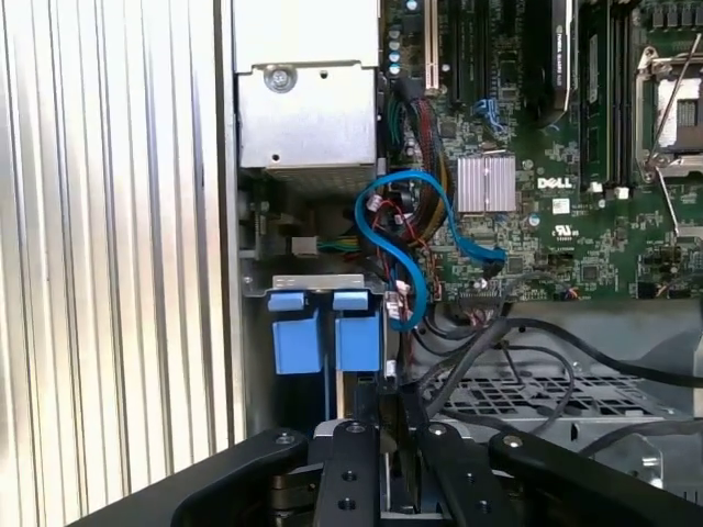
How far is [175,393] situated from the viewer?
0.374 metres

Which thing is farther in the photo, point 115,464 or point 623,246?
point 115,464

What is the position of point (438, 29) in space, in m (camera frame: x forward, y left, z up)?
(0.329, -0.067, 0.184)

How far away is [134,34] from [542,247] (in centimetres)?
38.0

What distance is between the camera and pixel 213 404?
1.226 feet

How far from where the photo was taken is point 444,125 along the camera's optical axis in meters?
0.337

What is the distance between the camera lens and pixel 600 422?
0.862 feet

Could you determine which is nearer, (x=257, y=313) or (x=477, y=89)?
(x=257, y=313)

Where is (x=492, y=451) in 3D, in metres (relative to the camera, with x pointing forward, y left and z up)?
(0.105, -0.035, -0.044)

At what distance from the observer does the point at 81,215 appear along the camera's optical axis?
369 mm

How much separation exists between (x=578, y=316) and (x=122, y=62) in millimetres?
437

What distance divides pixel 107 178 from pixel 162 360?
6.41 inches

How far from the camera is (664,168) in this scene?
1.076ft

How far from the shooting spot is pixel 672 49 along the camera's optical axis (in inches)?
12.94

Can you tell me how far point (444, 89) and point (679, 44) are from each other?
0.595 ft

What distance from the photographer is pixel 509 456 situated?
102 millimetres

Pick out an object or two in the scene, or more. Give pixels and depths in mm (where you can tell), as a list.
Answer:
- blue cable (420, 290)
- disk (294, 343): 212 mm

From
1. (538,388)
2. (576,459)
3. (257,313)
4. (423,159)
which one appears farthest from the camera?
(538,388)
